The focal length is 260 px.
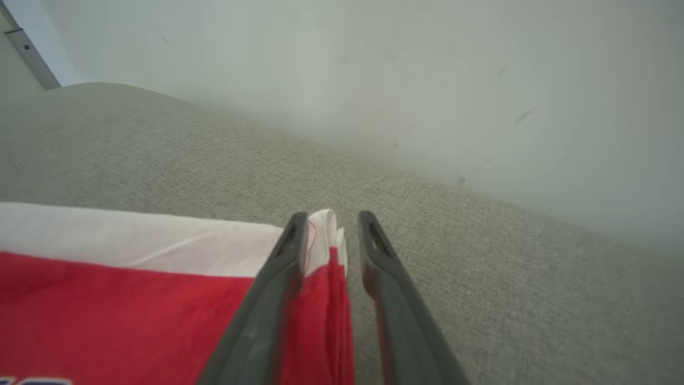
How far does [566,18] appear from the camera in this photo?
0.577 feet

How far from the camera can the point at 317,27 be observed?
0.280 meters

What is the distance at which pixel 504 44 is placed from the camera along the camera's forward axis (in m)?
0.206

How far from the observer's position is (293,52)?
31.2 cm

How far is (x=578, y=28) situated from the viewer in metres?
0.176

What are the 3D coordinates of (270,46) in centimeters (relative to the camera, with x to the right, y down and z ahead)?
(-8.9, -20.8, 32.2)

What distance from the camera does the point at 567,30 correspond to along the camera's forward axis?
0.180 meters

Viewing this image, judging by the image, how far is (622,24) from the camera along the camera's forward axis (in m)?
0.161

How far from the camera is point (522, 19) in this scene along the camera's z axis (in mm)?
190

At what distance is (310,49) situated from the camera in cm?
30.0

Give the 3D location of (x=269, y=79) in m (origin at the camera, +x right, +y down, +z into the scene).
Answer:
(-0.097, -0.179, 0.348)

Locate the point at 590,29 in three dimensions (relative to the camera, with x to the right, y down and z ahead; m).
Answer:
(0.176, -0.130, 0.173)
